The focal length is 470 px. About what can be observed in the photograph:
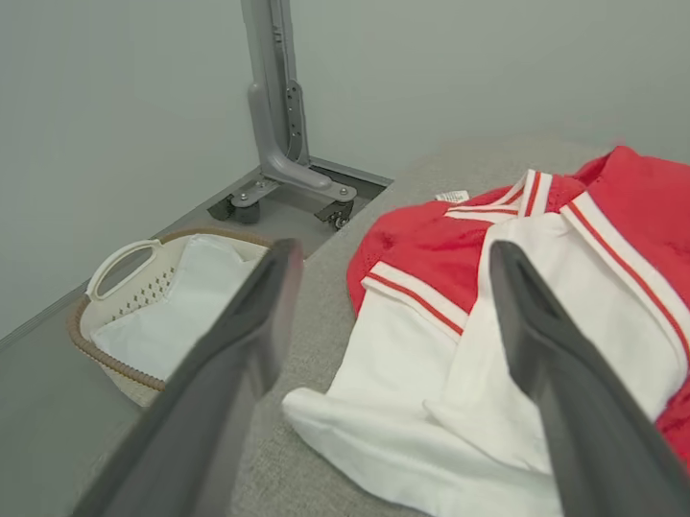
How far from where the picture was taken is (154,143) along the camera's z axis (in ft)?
2.367

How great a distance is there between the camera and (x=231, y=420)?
7.1 cm

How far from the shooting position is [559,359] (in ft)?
0.240

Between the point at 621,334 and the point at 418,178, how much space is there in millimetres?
234

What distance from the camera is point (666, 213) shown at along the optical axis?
0.203 metres

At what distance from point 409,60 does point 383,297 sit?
617 millimetres

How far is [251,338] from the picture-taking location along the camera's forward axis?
7.9cm

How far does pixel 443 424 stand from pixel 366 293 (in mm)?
82

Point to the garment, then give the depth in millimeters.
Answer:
(591, 302), 199 millimeters

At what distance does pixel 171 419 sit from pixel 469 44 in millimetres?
737

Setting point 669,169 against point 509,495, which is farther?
point 669,169

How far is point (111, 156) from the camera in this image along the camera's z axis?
0.671m

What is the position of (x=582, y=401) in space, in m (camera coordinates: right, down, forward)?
(0.035, 0.021, 0.067)

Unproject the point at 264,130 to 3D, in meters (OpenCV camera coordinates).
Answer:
(-0.151, -0.243, 0.891)

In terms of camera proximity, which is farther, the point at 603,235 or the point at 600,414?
the point at 603,235

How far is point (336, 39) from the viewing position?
2.635 feet

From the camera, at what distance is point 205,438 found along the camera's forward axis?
0.067 metres

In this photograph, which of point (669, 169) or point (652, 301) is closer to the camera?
point (652, 301)
